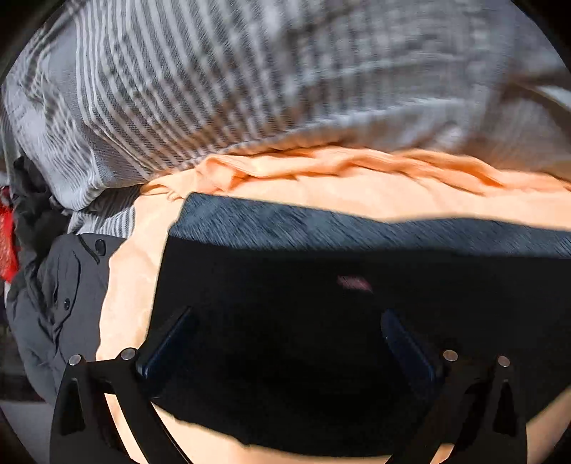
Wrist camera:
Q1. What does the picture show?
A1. A black gripper is over a dark cloth on a light orange sheet, with striped grey bedding behind and a dark buttoned garment at the left.

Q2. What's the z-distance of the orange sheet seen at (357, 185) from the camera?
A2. 0.174 m.

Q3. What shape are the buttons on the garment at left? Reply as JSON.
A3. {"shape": "round"}

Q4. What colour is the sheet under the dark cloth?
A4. light orange

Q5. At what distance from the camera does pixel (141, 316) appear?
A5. 0.178 m.

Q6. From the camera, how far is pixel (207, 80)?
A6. 0.129 m.

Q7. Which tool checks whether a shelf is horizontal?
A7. a spirit level

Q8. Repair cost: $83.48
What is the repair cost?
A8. $83.48

